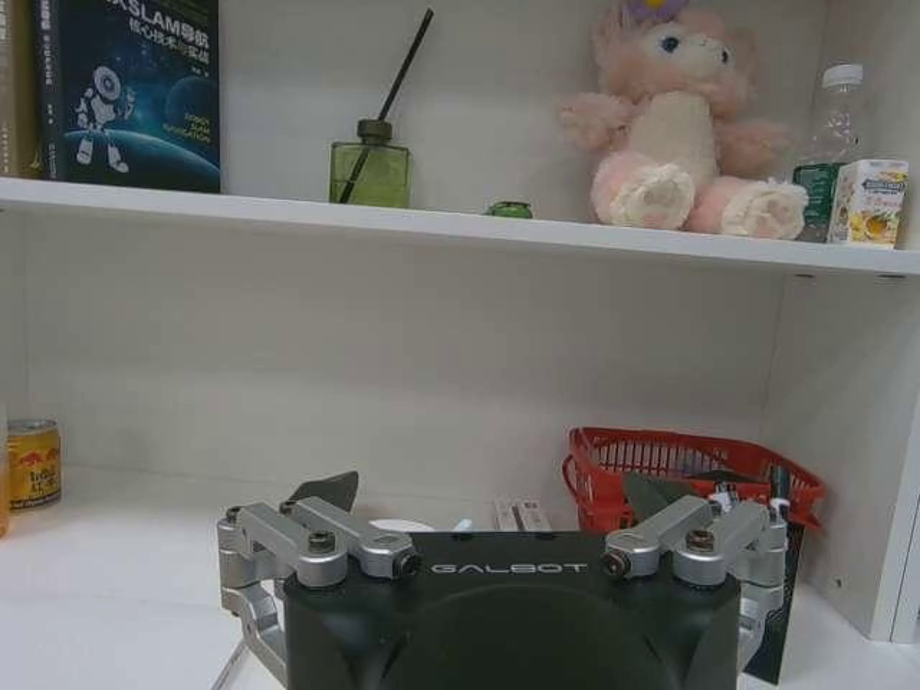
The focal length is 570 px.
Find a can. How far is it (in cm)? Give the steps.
Position in the image: (33, 442)
Endpoints: (32, 419), (36, 506)
Size in the image = √((36 - 32)² + (506 - 419)²) = 87 px
Physical size ≈ 9.4 cm
Depth = focal length · physical size / size in the image = 570 · 9.4 / 87 = 61.6 cm
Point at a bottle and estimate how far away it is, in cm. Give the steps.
Position in the image: (371, 168)
Endpoints: (331, 161), (410, 165)
Size in the image = √((410 - 331)² + (165 - 161)²) = 79 px
Physical size ≈ 9.1 cm
Depth = focal length · physical size / size in the image = 570 · 9.1 / 79 = 65.7 cm
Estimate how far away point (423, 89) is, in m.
0.673
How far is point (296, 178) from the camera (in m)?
0.689
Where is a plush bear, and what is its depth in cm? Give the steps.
Position in the image: (650, 108)
Endpoints: (562, 107), (779, 126)
Size in the image = √((779 - 562)² + (126 - 107)²) = 218 px
Physical size ≈ 22.7 cm
Depth = focal length · physical size / size in the image = 570 · 22.7 / 218 = 59.4 cm
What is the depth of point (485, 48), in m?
0.663
